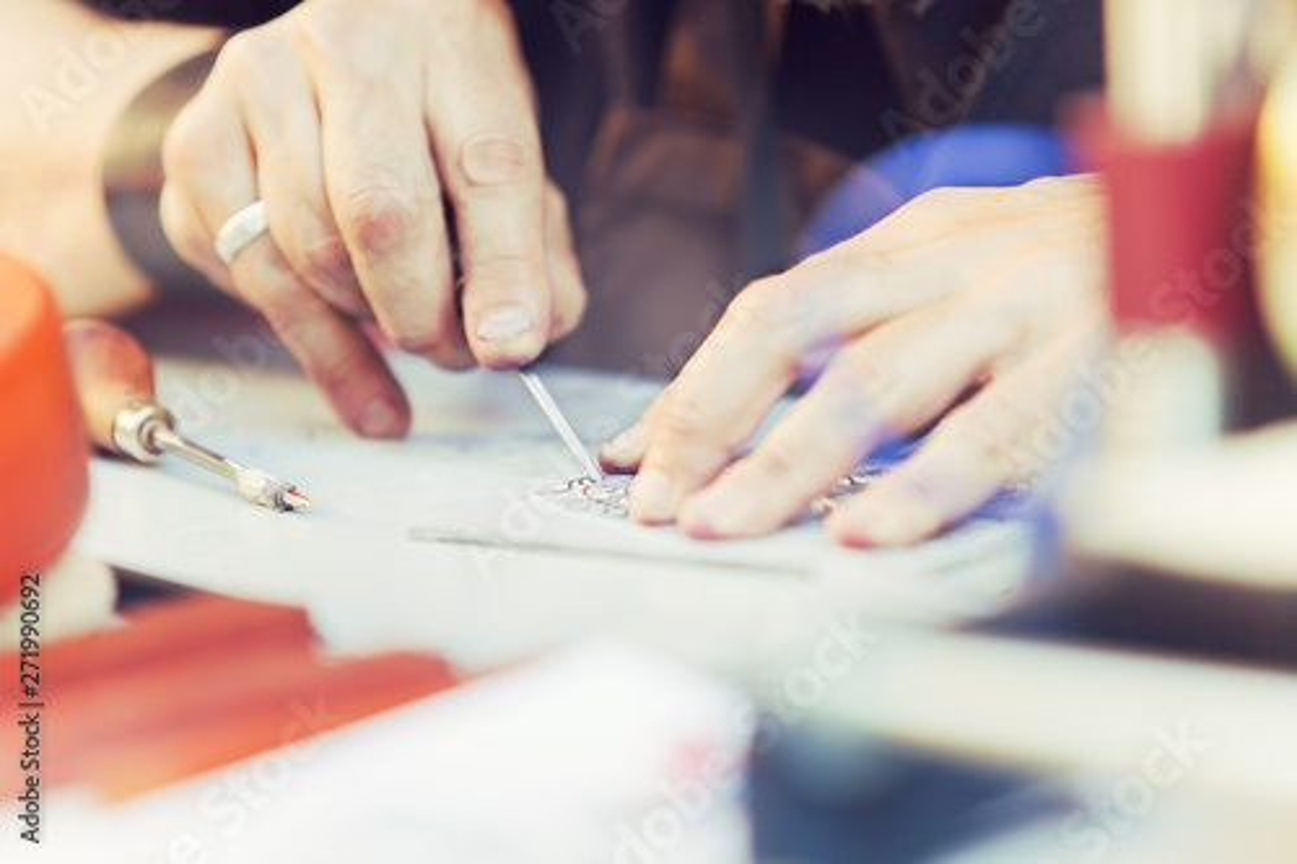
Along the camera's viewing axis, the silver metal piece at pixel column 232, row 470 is 49.7 centimeters out.
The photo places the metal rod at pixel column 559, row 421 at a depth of 54.2 centimeters.
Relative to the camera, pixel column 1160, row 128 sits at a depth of 49.6 centimeters.
